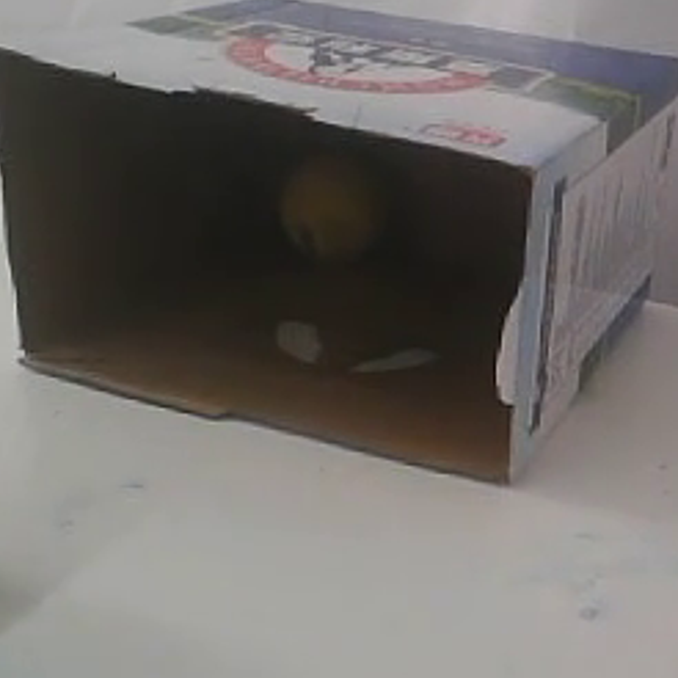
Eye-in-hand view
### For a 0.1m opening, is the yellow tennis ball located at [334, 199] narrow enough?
yes

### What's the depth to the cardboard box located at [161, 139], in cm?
66.9cm

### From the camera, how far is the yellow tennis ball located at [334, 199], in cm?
72.5cm

